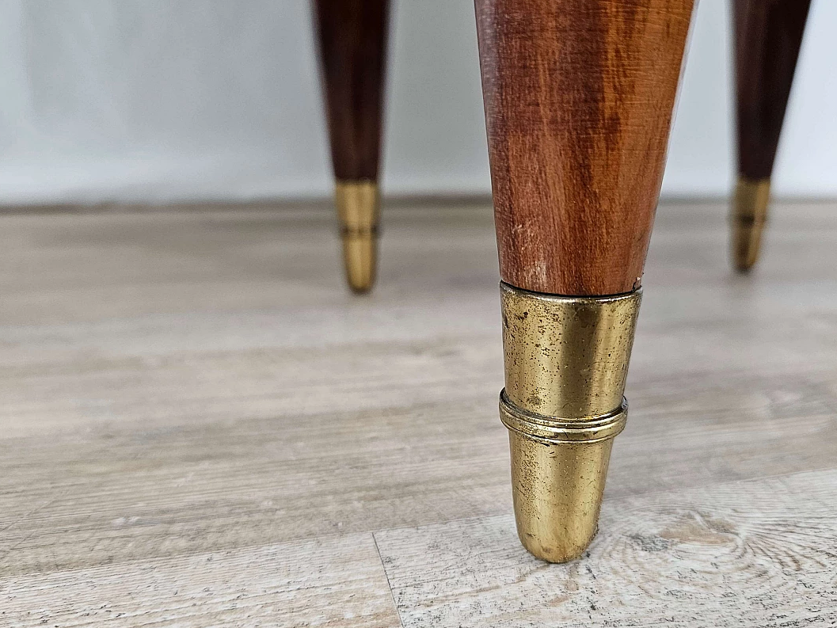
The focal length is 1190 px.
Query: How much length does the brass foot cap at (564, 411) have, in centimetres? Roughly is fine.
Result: 5 cm
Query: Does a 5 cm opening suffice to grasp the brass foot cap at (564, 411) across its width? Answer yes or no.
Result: yes
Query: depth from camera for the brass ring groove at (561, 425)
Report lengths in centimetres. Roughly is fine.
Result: 24 cm
